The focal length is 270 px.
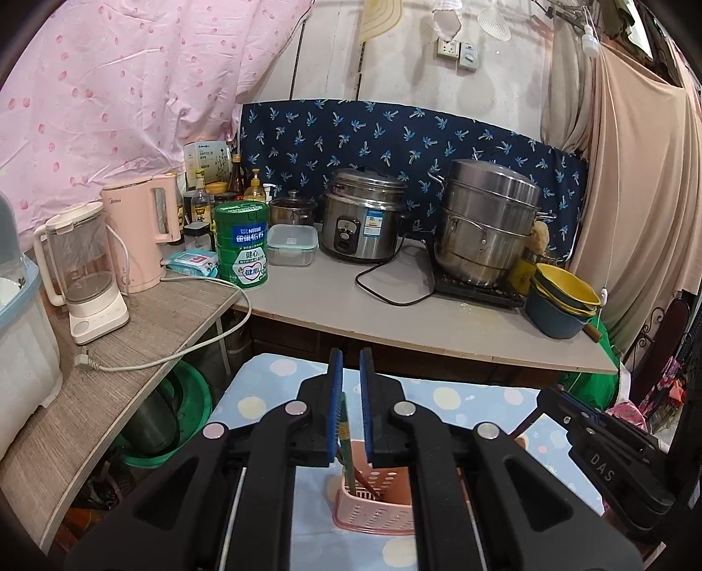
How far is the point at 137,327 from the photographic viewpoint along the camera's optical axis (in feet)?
1.24

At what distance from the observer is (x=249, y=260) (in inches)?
22.68

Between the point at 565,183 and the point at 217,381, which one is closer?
the point at 217,381

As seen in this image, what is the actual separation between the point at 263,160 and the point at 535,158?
110.5cm

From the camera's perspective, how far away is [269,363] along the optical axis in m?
0.48

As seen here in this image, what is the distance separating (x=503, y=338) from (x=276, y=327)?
1.933 feet

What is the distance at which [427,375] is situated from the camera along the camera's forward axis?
62.5cm

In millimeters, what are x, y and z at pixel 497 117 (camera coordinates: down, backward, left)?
(-692, -839, -604)

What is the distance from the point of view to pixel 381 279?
2.435 ft

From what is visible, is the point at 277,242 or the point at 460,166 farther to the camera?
the point at 277,242

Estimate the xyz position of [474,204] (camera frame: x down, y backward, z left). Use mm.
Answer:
(-200, -601, -306)

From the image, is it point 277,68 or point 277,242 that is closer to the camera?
point 277,242

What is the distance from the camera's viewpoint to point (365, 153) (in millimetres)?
915

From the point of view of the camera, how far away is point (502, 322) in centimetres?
63.2

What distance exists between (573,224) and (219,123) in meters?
1.43

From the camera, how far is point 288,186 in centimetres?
106.0

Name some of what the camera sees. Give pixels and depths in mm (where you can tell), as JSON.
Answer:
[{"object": "white cord", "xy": [199, 345]}, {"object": "rice cooker", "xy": [364, 215], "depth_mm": 728}, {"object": "counter", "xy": [351, 308], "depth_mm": 604}, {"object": "green chopstick", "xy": [345, 439]}, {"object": "pink slotted utensil holder", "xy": [373, 512], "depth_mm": 180}]

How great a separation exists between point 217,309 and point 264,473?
49.6 centimetres
